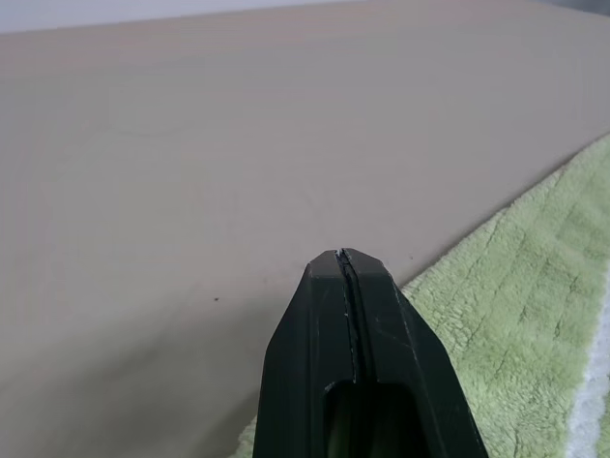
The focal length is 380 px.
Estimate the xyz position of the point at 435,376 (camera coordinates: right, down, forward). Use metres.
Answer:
(0.021, 0.023, 0.060)

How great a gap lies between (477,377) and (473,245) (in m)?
0.067

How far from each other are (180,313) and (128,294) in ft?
0.084

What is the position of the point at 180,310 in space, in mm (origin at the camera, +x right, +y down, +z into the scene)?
(-51, 33, 155)

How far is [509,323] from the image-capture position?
14.5 centimetres

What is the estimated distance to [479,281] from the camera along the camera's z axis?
16.0 centimetres

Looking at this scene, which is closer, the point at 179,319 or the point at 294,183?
the point at 179,319

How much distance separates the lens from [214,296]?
6.32 inches

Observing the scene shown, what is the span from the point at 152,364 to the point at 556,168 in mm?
256

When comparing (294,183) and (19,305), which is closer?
(19,305)

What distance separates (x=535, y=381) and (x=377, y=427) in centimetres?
9.7

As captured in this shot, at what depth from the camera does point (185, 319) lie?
152mm

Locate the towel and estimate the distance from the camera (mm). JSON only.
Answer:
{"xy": [537, 286], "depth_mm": 160}

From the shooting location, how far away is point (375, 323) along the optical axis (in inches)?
2.60

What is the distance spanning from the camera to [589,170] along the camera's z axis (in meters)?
0.228

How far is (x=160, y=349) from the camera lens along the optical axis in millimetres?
141

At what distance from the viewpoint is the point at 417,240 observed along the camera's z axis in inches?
7.36

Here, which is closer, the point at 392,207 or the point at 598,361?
the point at 598,361
